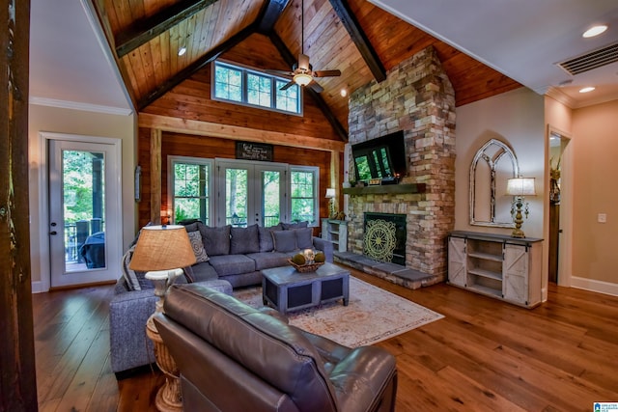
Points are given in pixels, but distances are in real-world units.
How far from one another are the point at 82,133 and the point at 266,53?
4221 millimetres

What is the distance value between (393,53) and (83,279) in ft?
21.0

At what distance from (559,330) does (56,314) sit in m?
5.62

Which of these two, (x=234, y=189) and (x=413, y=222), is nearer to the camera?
(x=413, y=222)

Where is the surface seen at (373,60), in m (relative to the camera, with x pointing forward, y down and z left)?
(5.00, -2.70, -1.19)

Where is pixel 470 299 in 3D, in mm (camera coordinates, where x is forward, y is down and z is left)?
(3740, 1299, -2242)

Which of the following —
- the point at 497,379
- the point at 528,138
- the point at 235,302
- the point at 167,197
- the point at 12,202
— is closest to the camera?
the point at 12,202

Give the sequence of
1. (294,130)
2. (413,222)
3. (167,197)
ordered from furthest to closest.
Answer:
1. (294,130)
2. (167,197)
3. (413,222)

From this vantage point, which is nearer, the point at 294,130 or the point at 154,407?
the point at 154,407

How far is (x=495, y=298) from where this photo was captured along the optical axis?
3.74 m

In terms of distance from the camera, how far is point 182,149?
227 inches

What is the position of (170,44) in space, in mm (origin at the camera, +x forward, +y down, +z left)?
(4141, -2475, 2127)

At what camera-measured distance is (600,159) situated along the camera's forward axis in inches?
156

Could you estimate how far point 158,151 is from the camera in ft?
17.4

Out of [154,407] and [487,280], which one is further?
[487,280]

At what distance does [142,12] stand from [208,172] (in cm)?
332

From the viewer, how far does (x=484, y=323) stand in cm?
302

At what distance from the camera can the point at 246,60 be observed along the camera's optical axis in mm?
6211

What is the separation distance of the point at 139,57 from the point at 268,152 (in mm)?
3309

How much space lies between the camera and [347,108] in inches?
267

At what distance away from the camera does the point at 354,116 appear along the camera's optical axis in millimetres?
5980

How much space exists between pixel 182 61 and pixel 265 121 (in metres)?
2.06

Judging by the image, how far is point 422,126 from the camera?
447cm
